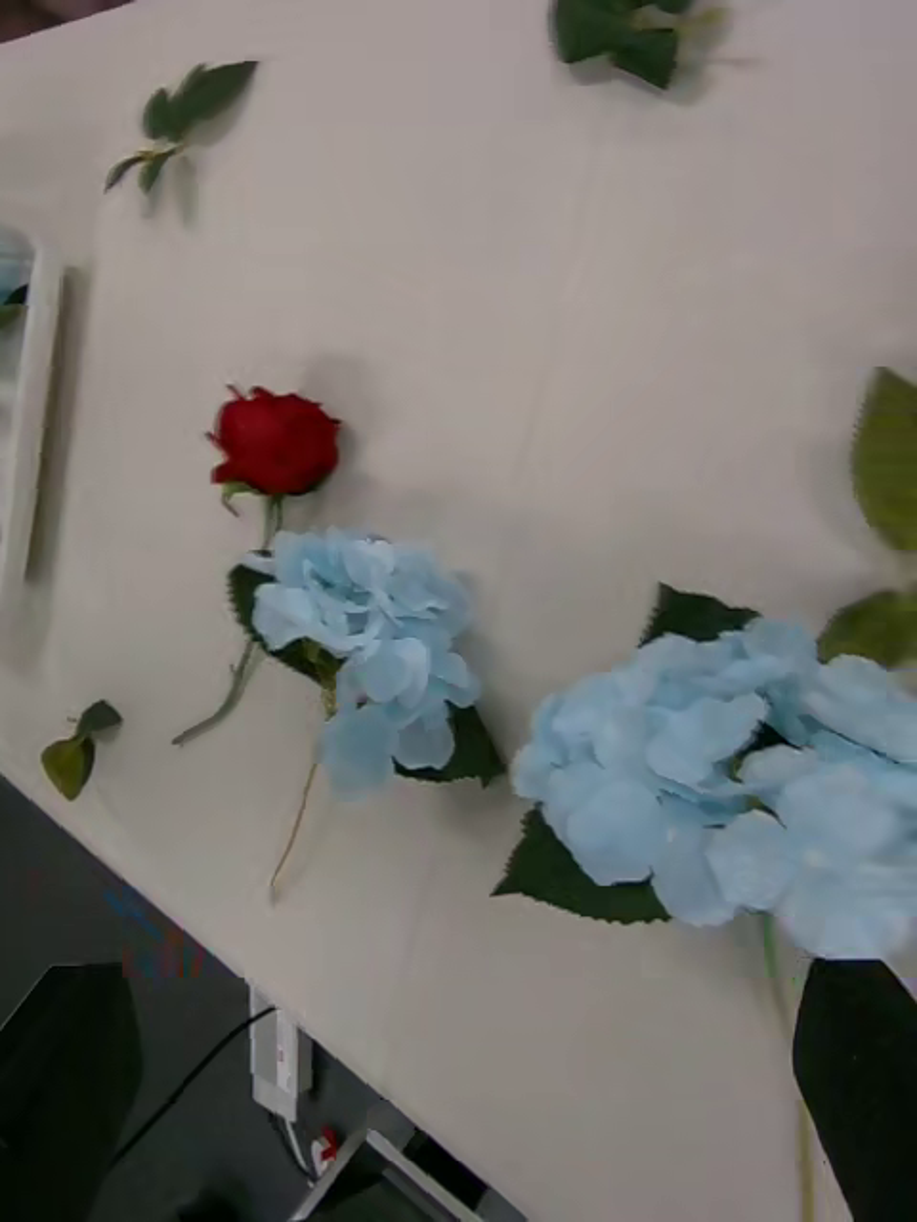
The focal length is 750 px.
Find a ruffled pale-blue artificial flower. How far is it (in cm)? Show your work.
Location: (396, 625)
Edges: (323, 534), (439, 769)
Apparent size = √((439 − 323)² + (769 − 534)²) = 262 px
Physical size ≈ 14.6 cm
Depth = focal length × physical size / apparent size = 750 × 14.6 / 262 = 41.8 cm
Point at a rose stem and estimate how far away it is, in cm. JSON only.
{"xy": [237, 690], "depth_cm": 55.8}
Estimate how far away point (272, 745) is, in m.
0.54
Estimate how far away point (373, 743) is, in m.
0.38
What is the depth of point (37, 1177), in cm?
7.8
